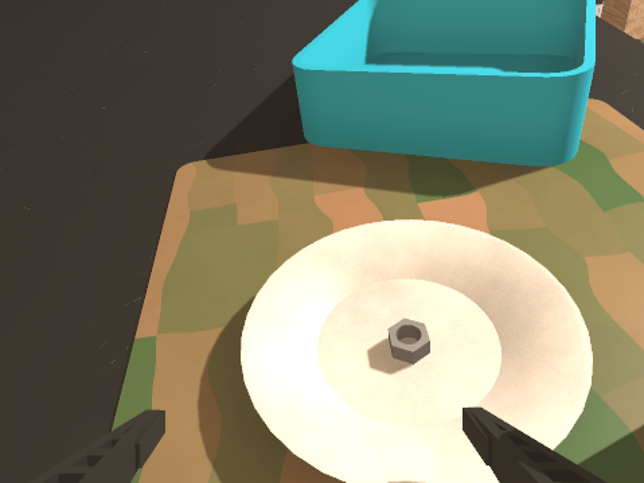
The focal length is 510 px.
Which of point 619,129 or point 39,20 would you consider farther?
point 39,20

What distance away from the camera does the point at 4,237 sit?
1.115ft

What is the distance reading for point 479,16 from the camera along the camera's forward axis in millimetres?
453

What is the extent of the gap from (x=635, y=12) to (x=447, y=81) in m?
2.646

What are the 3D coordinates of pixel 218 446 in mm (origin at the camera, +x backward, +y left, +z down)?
(-204, 41, 80)

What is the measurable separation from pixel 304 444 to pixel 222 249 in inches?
5.67

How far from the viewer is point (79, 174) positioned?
1.300ft

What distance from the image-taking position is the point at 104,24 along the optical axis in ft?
2.514

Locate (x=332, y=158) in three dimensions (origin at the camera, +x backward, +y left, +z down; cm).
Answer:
(-36.4, -0.8, -6.1)

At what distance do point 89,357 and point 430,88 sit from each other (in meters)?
0.248

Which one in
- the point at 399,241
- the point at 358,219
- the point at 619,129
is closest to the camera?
the point at 399,241

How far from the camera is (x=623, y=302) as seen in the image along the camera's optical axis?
0.234 m

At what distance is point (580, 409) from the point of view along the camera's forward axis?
0.179m

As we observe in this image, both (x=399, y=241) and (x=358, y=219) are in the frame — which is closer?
(x=399, y=241)

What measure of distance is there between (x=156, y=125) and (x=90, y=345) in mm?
251

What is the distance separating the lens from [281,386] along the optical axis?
20.5cm

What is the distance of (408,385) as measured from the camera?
0.210 meters
